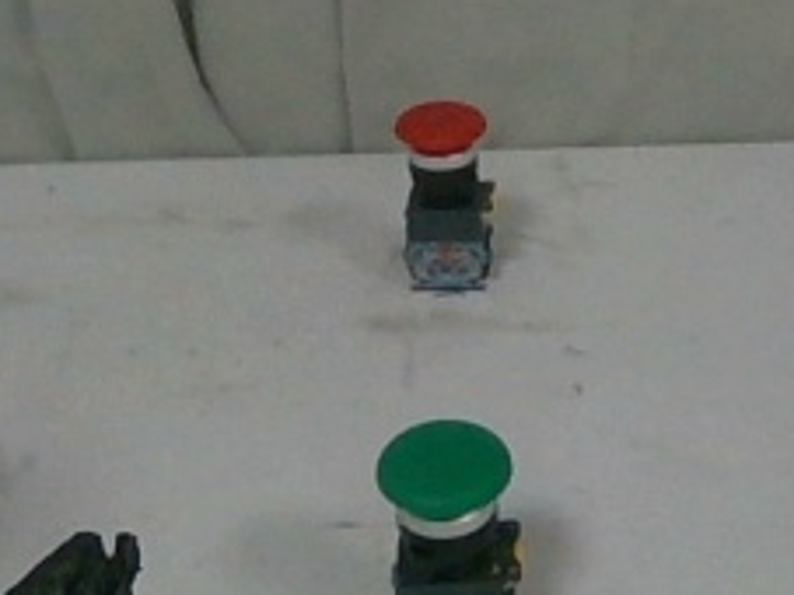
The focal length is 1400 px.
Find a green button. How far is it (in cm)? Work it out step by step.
Pixel: (445, 470)
Edges: (379, 472), (508, 472)
Size in pixels = 508 − 379 = 129 px
Real size ≈ 3.6 cm
Depth = focal length × real size ÷ size in pixels = 1400 × 3.6 ÷ 129 = 39.1 cm
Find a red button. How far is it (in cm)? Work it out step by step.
Pixel: (438, 131)
Edges: (397, 129), (484, 129)
Size in pixels = 484 − 397 = 87 px
Real size ≈ 3.7 cm
Depth = focal length × real size ÷ size in pixels = 1400 × 3.7 ÷ 87 = 59.5 cm
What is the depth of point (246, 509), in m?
0.491
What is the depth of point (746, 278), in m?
0.608
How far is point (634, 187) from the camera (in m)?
0.678
